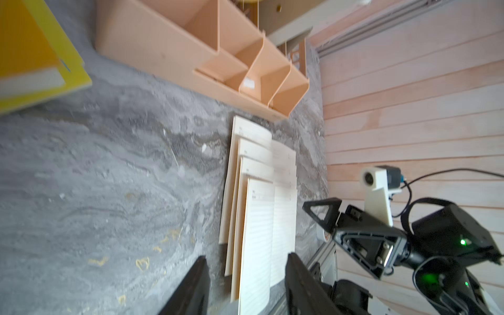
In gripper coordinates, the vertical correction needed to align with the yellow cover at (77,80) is 7.8 cm up.
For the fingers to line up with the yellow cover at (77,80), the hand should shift 14.1 cm to the left.
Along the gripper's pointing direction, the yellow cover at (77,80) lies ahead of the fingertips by 9.7 cm.
